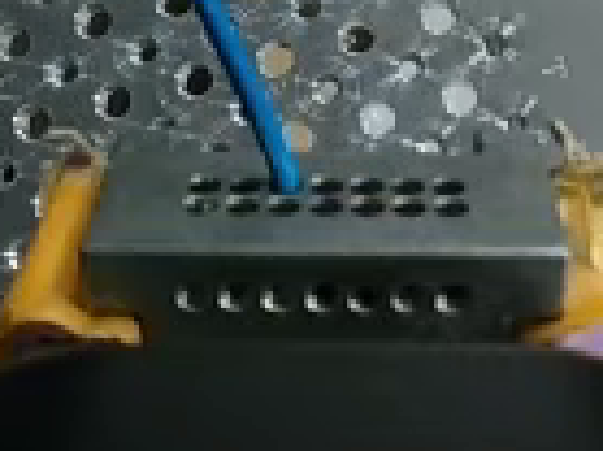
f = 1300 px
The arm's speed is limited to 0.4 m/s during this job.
Input: Answer this for the image: the surface at x=214, y=62 closer to the camera than the connector at pixel x=318, y=227? Answer yes or no.
Output: no
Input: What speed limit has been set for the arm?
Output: 0.4 m/s
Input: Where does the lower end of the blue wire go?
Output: The lower end of the blue wire is in a hole on the top of the grey rectangular block.
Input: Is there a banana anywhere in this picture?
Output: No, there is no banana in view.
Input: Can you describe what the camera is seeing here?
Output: A dark grey rectangular block with rows of holes sits in the middle, with orange-yellow pieces at both sides. A blue wire comes down to it from above. Behind it is a grey metallic-looking surface dotted with holes and bright spots, and a black shape fills the bottom of the view.
